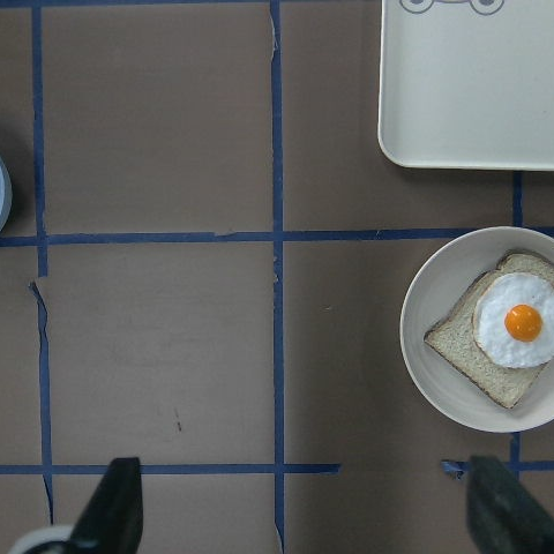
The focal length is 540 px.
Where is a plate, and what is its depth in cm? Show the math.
Pixel: (474, 253)
Edge pixels: (503, 227), (503, 431)
Span in the image = 431 - 227 = 204 px
Actual span: about 19.7 cm
Distance = focal length * actual span / span in the image = 540 * 19.7 / 204 = 52.1 cm
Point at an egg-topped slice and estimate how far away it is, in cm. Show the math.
Pixel: (521, 316)
Edge pixels: (487, 288), (553, 355)
Span in the image = sqrt((553 - 487)^2 + (355 - 288)^2) = 94 px
Actual span: about 9.1 cm
Distance = focal length * actual span / span in the image = 540 * 9.1 / 94 = 52.3 cm
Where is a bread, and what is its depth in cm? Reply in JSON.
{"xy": [504, 386], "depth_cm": 51.9}
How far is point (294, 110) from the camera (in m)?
0.535
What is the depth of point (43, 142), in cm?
54.0
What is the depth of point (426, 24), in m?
0.529
